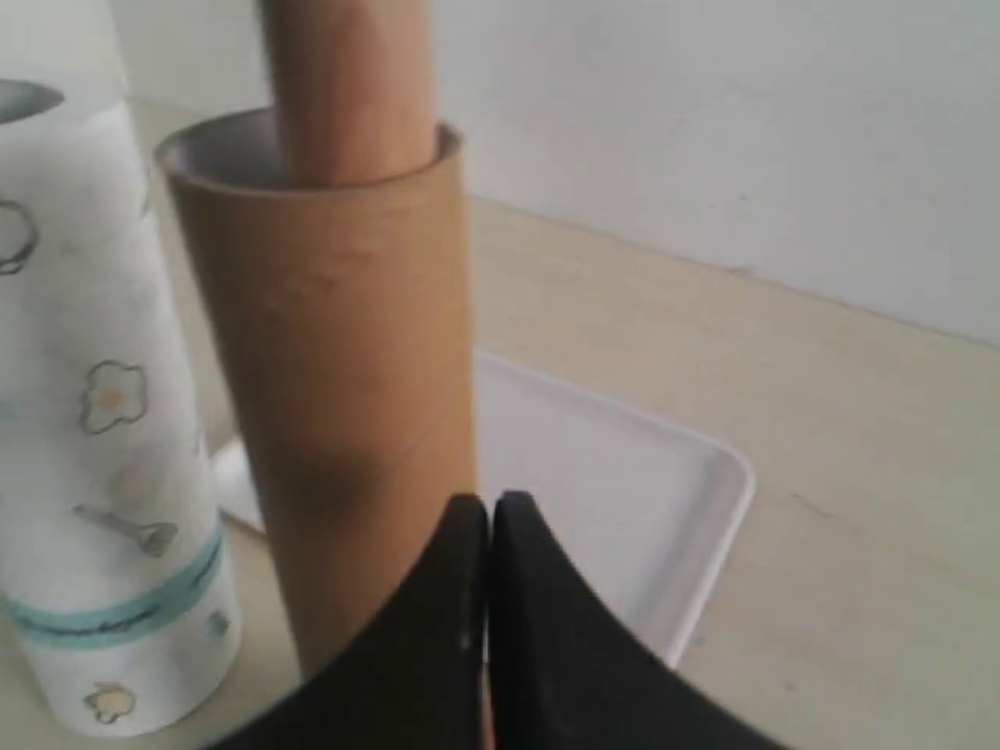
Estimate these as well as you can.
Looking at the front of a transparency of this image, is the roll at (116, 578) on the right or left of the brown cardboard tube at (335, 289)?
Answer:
Left.
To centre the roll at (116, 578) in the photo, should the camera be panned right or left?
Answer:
Left.
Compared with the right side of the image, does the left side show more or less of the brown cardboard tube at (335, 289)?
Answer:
More.
